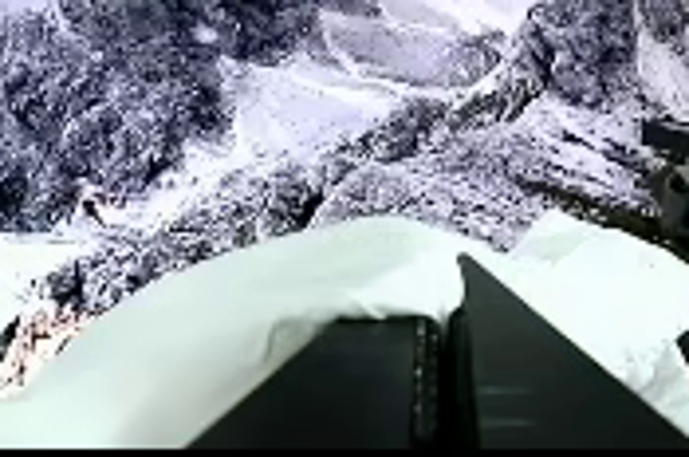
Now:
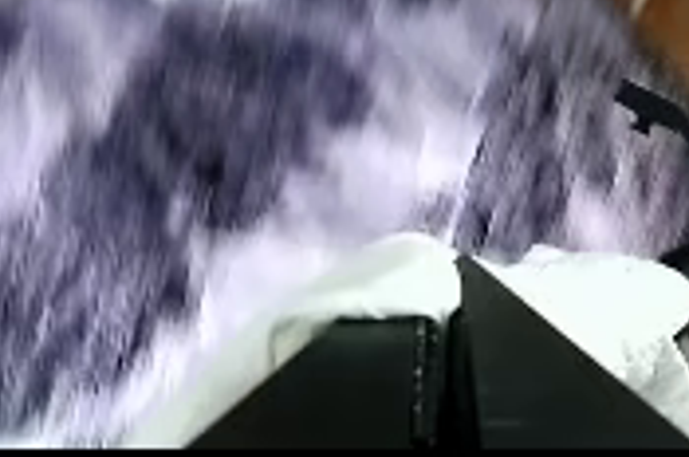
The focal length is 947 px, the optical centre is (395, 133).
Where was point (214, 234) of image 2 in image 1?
[244, 65]
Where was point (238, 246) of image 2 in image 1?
[265, 80]
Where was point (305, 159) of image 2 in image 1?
out of view
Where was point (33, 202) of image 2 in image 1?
[52, 15]
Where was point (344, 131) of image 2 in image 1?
out of view
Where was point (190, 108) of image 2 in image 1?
out of view
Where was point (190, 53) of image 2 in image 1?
out of view
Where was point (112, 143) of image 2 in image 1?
out of view
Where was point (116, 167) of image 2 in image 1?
out of view
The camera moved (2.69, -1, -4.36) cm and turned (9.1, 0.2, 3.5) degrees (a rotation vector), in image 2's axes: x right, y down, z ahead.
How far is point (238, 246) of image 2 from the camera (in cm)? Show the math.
Same point in image 1: (265, 80)
Lens distortion: small
Without the rotation = (265, 80) rotated by (-9.1, -0.2, -3.5) degrees = (263, 239)
Disparity in x = 263 - 238 = 25 px
Pixels from centre = 263 - 395 = -132 px
Depth = (focal length × move right - pixels from centre × move ahead) / disparity = (947 × 2.69 - (-132) × (-4.36)) / 25 = (2547.43 - 575.52) / 25 = 1971.91 / 25 = 78.9 cm
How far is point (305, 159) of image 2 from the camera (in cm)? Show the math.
Same point in image 1: out of view, so can't triangulate
Depth ≈ 86.8 cm
